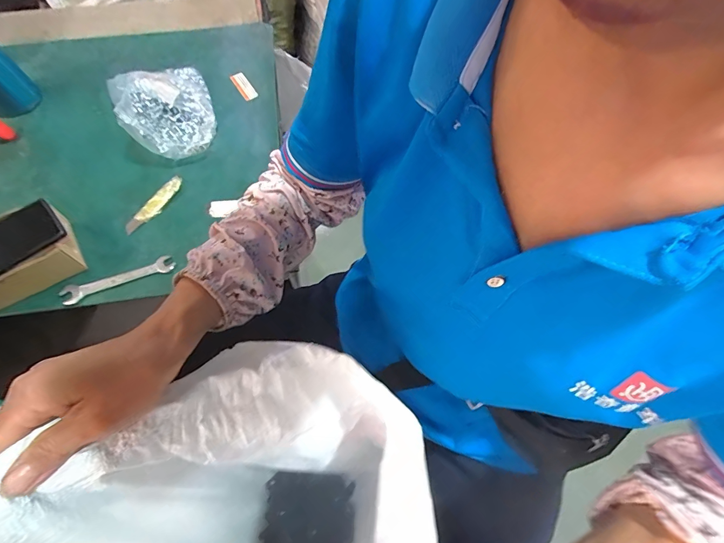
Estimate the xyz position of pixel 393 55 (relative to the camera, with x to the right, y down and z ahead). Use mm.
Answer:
(18, -125, 212)

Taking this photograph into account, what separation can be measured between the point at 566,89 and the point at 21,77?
865 millimetres

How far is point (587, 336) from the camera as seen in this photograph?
0.21 metres

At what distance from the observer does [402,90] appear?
22.0 cm

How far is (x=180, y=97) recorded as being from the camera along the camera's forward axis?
65.9 cm

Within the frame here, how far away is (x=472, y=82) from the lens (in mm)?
169

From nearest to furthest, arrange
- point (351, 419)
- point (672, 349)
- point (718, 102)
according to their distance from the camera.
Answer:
point (718, 102), point (672, 349), point (351, 419)

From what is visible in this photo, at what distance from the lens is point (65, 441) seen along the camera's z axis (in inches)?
8.43

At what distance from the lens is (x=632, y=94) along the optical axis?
0.14 m

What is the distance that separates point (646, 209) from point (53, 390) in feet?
1.04

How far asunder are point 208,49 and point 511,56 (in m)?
0.82

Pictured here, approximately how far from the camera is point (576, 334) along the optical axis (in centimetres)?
21.7

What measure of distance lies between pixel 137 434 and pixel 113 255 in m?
0.34

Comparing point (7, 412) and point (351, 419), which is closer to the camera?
point (7, 412)

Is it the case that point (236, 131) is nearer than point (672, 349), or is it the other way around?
point (672, 349)

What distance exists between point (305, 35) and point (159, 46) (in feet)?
3.71

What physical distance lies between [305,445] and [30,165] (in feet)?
1.99

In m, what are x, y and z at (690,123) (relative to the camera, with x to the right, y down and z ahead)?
(0.119, -0.054, 0.133)

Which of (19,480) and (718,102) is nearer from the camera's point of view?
(718,102)

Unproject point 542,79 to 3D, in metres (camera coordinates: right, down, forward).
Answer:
(0.076, -0.081, 0.154)

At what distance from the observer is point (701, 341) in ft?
0.59

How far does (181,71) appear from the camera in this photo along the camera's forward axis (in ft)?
2.26

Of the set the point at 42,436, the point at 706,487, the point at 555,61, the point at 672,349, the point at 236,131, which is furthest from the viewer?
the point at 236,131
